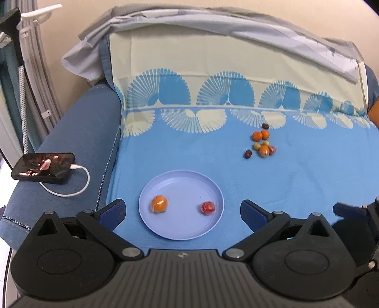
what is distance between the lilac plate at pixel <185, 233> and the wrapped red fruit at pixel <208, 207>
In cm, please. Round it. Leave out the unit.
8
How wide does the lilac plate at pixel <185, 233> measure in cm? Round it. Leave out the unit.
20
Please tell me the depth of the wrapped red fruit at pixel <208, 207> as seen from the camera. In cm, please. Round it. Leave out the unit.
39
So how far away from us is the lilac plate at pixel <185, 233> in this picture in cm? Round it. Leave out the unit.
36
